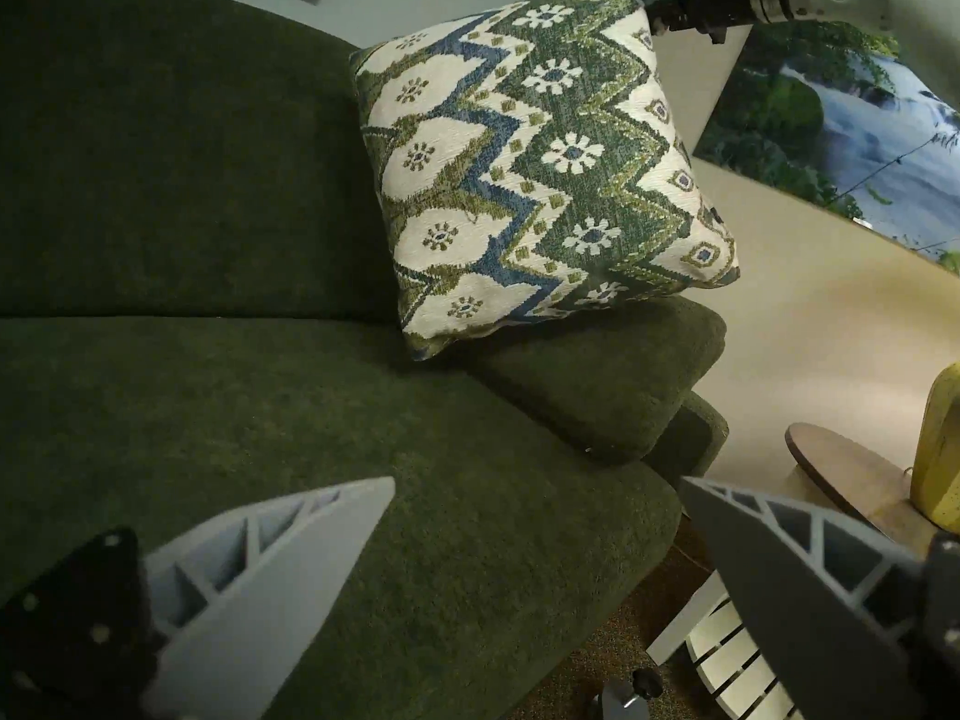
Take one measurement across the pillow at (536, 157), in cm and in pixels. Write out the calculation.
Physical span ≈ 36.4 cm
Endpoints: (500, 8), (574, 312)
Apparent span = √((574 − 500)² + (312 − 8)²) = 313 px
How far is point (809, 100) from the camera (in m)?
1.286
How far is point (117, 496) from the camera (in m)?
0.272
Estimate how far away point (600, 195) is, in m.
0.461
